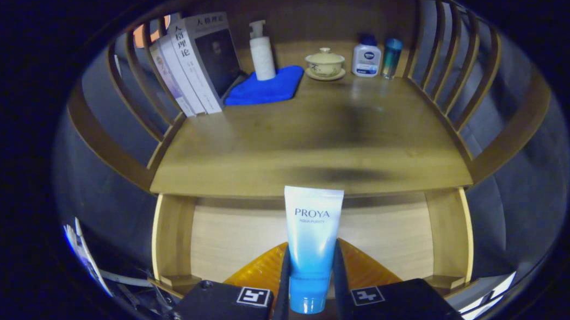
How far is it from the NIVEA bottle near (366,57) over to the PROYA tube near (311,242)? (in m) 0.386 m
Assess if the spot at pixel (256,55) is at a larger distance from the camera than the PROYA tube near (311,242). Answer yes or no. yes
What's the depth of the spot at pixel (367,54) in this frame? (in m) 0.267 m
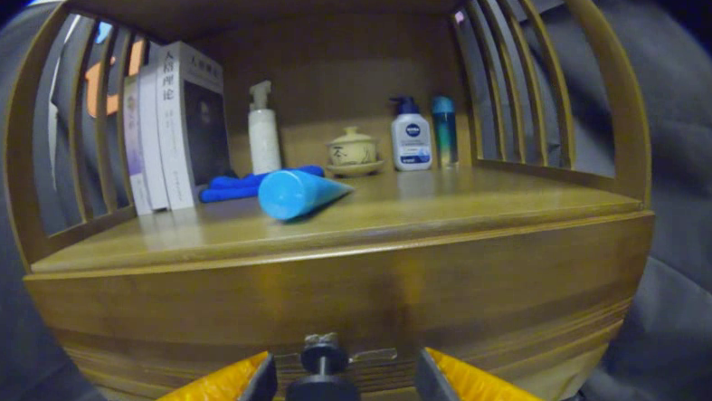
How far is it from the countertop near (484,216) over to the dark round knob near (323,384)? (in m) 0.118 m
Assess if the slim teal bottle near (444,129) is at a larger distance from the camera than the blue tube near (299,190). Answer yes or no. yes
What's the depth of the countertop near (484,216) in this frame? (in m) 0.139 m
